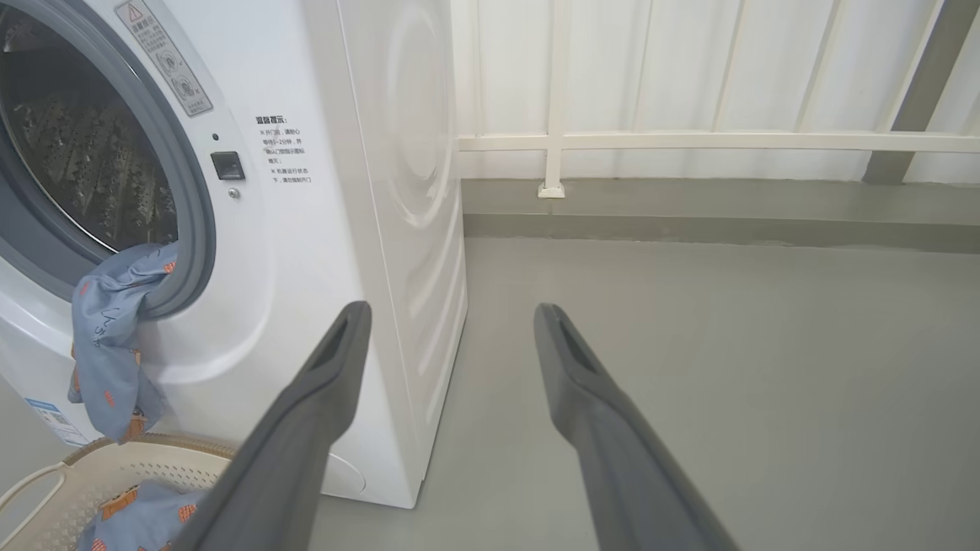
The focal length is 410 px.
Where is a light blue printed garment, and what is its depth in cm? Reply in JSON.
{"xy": [116, 392], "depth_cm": 43.0}
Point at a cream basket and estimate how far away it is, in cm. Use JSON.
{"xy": [184, 461], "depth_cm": 51.7}
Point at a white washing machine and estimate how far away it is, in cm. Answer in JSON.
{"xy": [165, 93], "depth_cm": 29.7}
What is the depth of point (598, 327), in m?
0.81
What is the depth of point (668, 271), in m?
0.95
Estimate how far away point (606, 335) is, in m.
0.79
